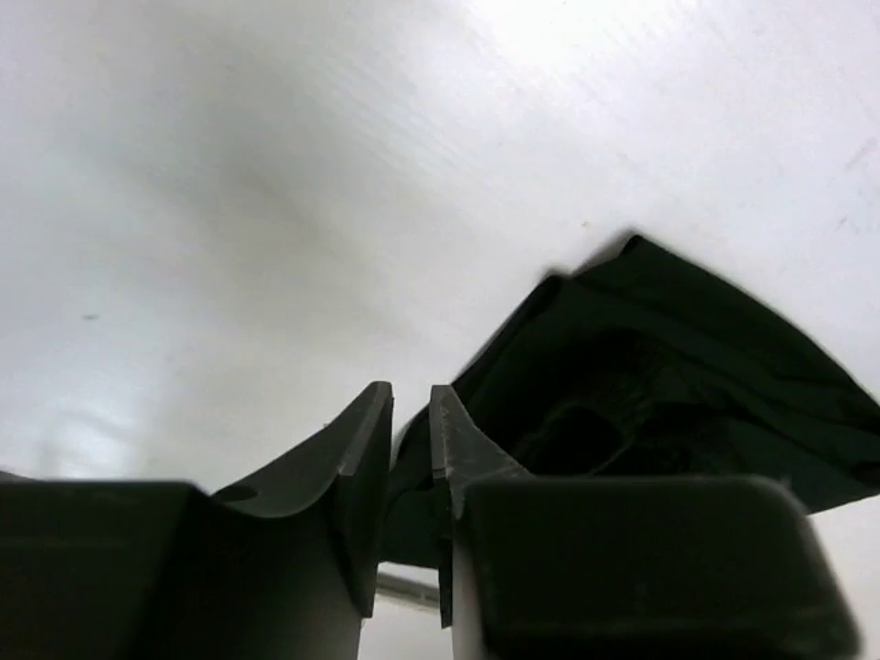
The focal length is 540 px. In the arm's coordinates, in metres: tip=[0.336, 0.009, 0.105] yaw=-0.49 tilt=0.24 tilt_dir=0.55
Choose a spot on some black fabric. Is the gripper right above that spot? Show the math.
Black fabric: at (637, 365)
Spot straight below the gripper: (390, 234)
Gap right in the picture: about 0.120 m
Gap up in the picture: about -0.076 m
Picture right, in the arm's axes = (cos(yaw), sin(yaw)) = (cos(-0.49), sin(-0.49)) = (0.882, -0.471)
Picture up, in the arm's axes = (-sin(yaw), cos(yaw)) = (0.471, 0.882)
Move = gap right * picture right + gap up * picture up = 0.120 * (0.882, -0.471) + (-0.076) * (0.471, 0.882) = (0.070, -0.124) m
Target = tip + move = (0.336, 0.009) + (0.070, -0.124) = (0.406, -0.115) m
Length of the move = sqrt(0.070^2 + (-0.124)^2) = 0.142 m
Lined up (within 0.02 m)? 0.142 >= 0.02, so no
